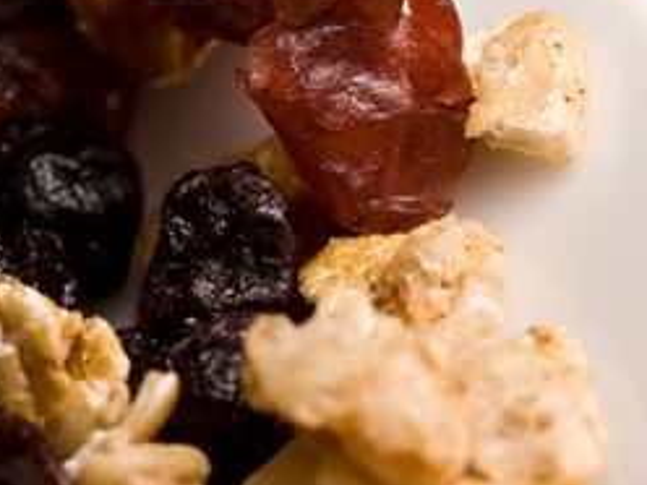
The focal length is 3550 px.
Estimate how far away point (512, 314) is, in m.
0.20
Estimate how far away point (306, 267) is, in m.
0.19
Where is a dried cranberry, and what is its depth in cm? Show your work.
Pixel: (371, 110)
Edges: (337, 24), (416, 222)
Size in pixels = sqrt((416 - 337)^2 + (222 - 24)^2) = 213 px
Physical size ≈ 1.2 cm
Distance = focal length * physical size / size in pixels = 3550 * 1.2 / 213 = 20.0 cm
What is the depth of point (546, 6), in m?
0.21
